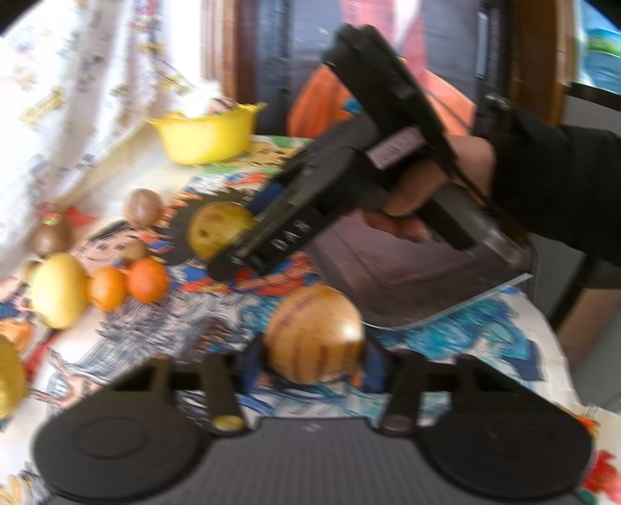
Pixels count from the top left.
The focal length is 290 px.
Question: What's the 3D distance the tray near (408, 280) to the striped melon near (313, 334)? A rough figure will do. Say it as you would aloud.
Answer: Thirteen centimetres

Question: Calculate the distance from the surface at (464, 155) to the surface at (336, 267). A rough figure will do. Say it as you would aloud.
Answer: Thirteen centimetres

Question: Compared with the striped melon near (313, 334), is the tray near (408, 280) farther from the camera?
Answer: Yes

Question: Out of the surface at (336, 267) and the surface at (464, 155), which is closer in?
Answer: The surface at (464, 155)

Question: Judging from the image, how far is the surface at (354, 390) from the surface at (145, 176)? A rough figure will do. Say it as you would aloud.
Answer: Forty-nine centimetres

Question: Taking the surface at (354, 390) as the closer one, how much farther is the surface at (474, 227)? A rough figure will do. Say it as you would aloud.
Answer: Four centimetres

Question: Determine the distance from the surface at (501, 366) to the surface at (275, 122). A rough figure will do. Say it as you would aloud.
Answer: Eighty-four centimetres

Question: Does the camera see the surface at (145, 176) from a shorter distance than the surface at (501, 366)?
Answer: No

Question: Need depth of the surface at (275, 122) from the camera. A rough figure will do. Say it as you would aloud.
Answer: Seventy-eight centimetres

